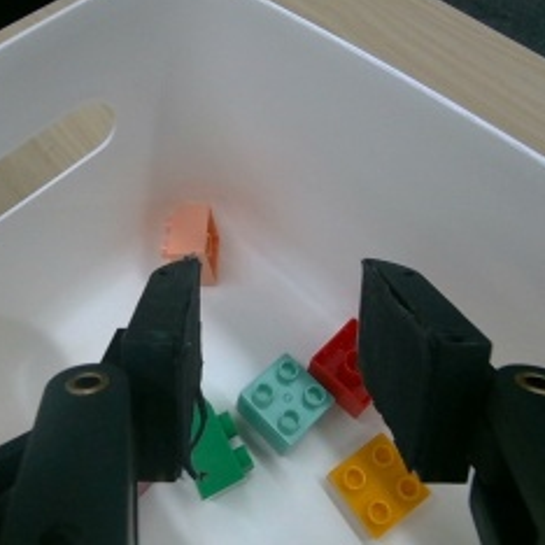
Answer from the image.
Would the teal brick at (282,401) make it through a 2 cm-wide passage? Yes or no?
no
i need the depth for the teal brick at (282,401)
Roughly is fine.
0.23 m or so.
